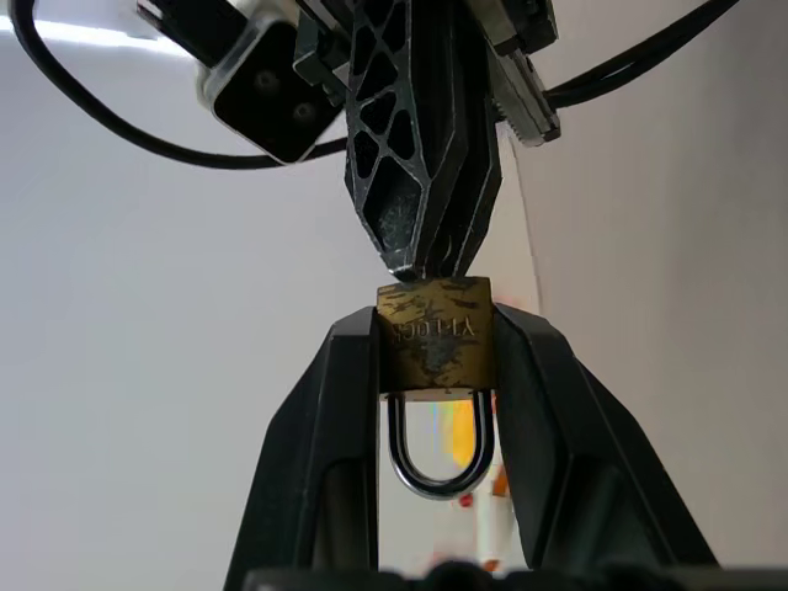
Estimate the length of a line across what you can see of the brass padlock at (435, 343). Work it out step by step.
Physical size: about 2.1 cm
Edges: (433, 279), (437, 389)
Apparent size = sqrt((437 - 433)^2 + (389 - 279)^2) = 110 px
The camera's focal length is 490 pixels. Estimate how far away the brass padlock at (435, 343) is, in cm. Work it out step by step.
Depth = focal length * physical size / apparent size = 490 * 2.1 / 110 = 9.4 cm
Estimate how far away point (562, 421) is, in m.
0.063
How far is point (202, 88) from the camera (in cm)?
16.4
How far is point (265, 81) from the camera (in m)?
0.164
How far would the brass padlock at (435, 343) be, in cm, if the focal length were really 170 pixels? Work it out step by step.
Depth = focal length * physical size / apparent size = 170 * 2.1 / 110 = 3.2 cm
